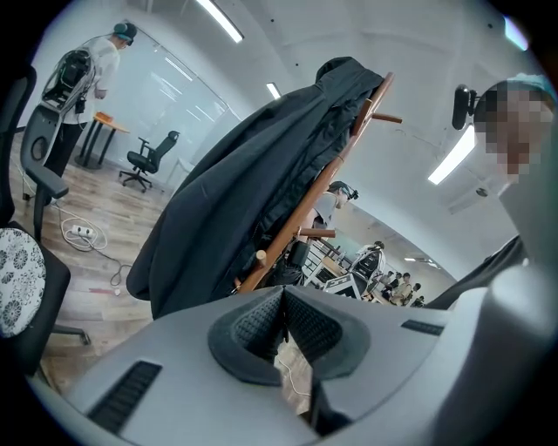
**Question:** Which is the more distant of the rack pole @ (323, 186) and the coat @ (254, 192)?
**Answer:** The rack pole.

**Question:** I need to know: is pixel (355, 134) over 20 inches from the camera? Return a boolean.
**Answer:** False

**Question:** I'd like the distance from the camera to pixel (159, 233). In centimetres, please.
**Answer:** 16.4 centimetres.

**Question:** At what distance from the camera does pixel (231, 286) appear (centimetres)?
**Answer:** 30.0 centimetres.

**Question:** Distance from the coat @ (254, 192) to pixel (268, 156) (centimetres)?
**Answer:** 7.5 centimetres.

